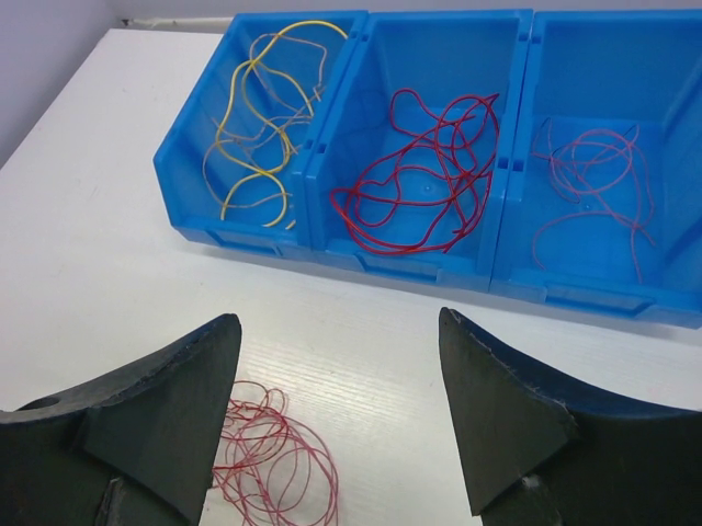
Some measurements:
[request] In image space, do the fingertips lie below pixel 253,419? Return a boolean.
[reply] False
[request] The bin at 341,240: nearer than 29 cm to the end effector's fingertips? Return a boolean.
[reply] True
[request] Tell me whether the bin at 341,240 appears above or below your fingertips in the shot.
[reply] Above
